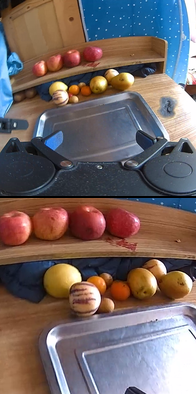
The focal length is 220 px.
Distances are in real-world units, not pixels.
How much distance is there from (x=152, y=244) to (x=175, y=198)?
167mm

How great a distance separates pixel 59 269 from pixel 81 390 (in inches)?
7.22

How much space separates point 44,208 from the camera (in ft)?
1.17

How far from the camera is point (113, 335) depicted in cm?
30.6

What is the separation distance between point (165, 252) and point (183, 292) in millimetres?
91

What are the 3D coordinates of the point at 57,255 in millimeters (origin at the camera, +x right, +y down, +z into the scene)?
(-64, -67, 342)

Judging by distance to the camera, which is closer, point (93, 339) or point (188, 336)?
point (93, 339)

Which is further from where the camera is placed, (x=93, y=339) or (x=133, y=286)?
(x=133, y=286)

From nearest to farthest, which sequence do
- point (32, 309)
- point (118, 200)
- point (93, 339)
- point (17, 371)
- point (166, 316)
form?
point (17, 371)
point (93, 339)
point (32, 309)
point (166, 316)
point (118, 200)

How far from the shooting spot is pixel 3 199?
361 millimetres

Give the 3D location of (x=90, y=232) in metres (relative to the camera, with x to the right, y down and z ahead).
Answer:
(-0.009, -0.113, 0.369)

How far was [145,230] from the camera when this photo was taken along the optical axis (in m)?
0.49

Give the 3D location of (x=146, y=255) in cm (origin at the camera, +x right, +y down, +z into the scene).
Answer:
(9.5, -8.0, 40.4)

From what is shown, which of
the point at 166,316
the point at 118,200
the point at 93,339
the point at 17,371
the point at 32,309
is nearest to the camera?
the point at 17,371

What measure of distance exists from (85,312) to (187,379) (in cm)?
17.5

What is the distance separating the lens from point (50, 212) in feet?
1.11

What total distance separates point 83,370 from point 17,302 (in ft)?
0.52

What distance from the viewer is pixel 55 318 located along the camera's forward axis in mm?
316

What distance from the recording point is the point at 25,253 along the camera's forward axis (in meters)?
0.33

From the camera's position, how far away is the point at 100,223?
0.37 meters

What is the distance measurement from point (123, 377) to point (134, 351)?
4.9cm

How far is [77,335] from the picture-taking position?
29.3 centimetres

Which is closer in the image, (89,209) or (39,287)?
(39,287)
